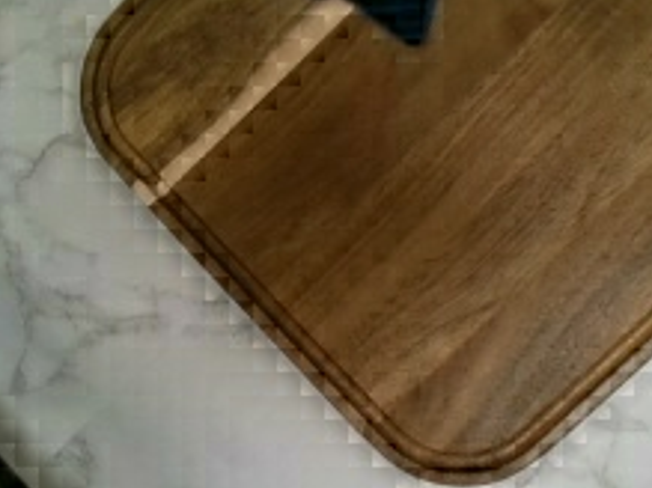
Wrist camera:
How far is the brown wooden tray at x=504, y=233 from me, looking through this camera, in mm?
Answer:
436mm.
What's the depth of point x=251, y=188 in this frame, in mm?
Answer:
460mm.
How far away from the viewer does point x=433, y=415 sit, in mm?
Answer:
433mm.
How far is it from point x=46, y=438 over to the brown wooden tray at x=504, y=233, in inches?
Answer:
10in.
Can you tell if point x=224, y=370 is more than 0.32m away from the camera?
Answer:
Yes.
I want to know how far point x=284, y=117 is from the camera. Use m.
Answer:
0.46m.
